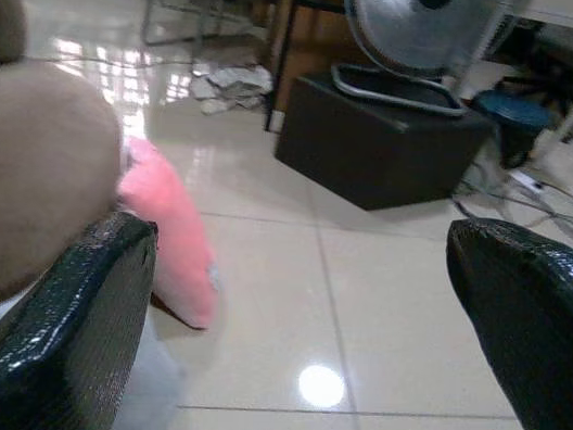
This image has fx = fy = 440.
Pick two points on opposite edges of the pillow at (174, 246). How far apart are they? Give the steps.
True span ≈ 40.4 cm
Edge pixels: (135, 138), (204, 328)
Apparent span = √((204 − 135)² + (328 − 138)²) = 202 px
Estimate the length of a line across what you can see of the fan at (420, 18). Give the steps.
True span ≈ 44.5 cm
Edge pixels: (345, 7), (506, 32)
Apparent span = √((506 − 345)² + (32 − 7)²) = 163 px
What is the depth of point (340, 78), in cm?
120.8
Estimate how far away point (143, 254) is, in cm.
9.0
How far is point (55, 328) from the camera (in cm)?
6.0
